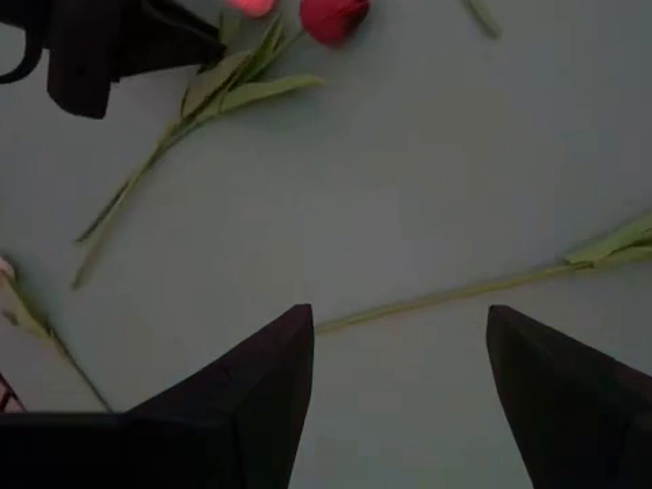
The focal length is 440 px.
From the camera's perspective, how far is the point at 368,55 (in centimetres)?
28.3

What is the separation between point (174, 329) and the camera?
0.369 m

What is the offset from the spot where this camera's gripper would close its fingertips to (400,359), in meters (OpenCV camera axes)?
(0.027, 0.053, 0.169)

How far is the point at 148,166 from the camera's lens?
37.8 centimetres

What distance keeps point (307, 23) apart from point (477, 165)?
0.451 feet

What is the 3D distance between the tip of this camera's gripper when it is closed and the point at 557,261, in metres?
0.164

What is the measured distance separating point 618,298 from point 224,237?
0.262 metres

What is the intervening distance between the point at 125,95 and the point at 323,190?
0.690 feet

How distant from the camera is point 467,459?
0.843 feet

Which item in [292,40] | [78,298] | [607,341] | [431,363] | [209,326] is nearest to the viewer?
[607,341]

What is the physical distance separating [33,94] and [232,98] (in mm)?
251

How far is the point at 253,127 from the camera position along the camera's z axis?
12.86 inches

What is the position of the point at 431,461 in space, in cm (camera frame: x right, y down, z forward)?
(6.5, 13.4, 26.8)

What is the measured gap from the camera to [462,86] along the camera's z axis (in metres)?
0.255

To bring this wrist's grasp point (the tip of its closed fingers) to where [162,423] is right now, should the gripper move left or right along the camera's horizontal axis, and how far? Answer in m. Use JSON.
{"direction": "left", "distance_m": 0.035}

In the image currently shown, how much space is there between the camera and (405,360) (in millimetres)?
275

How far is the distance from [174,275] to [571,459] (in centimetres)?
34.0

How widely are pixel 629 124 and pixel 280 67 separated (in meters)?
0.221

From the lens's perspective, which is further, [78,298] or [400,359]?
[78,298]

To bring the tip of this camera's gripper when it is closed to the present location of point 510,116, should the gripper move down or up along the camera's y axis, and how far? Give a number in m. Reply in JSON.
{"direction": "up", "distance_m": 0.092}

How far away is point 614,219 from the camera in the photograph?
8.59 inches

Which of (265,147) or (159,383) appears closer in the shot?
(265,147)

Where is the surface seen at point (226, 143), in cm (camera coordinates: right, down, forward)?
(-7.4, -7.6, 33.9)

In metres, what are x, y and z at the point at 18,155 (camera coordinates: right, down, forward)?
(-0.304, -0.088, 0.462)

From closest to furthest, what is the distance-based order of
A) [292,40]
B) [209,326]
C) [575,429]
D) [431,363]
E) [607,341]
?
[575,429] < [607,341] < [431,363] < [292,40] < [209,326]

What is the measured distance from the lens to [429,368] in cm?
26.7

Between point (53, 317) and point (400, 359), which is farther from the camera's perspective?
point (53, 317)
